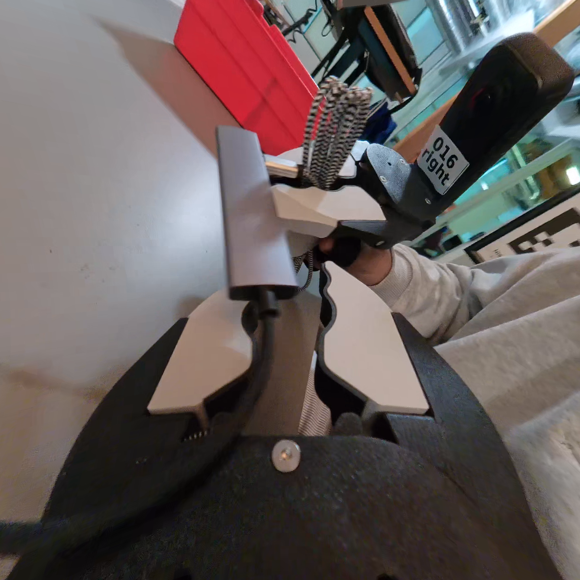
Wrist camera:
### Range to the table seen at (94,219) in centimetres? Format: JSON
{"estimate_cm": 14.3}

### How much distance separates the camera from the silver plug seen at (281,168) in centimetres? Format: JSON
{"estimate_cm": 13.2}

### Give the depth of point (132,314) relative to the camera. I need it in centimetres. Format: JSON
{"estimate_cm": 13.3}

